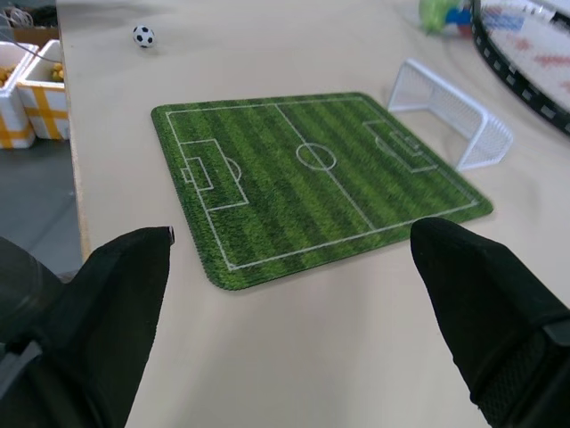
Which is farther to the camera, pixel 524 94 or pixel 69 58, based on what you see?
pixel 524 94

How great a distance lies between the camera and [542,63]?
1.476 feet

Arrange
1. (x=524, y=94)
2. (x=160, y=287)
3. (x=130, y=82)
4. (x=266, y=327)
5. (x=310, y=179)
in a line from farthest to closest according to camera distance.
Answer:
(x=524, y=94) > (x=130, y=82) > (x=310, y=179) > (x=266, y=327) > (x=160, y=287)

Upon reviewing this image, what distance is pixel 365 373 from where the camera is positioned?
0.17 metres

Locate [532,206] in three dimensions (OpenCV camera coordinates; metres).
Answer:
(0.211, -0.006, 0.290)

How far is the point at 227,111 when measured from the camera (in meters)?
0.32

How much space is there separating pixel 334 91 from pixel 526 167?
0.21m

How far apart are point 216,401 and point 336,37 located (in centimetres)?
51.5

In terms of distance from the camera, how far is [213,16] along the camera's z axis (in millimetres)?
505

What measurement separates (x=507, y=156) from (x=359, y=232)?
0.21 metres

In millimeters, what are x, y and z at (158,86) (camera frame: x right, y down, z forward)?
(-118, -123, 340)

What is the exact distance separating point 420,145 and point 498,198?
81mm

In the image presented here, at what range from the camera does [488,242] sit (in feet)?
0.25

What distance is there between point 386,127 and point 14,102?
139.9cm

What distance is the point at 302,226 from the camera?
0.763ft

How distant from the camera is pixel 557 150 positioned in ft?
1.21

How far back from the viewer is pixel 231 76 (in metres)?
0.38

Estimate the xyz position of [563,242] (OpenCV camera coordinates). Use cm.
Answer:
(21.4, 2.2, 26.2)

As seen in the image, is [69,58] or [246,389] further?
[69,58]

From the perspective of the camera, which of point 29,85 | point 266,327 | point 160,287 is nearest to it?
point 160,287

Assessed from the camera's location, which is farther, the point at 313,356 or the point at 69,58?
the point at 69,58

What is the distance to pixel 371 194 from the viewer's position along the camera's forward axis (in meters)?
0.27

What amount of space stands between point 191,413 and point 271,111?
0.864 feet
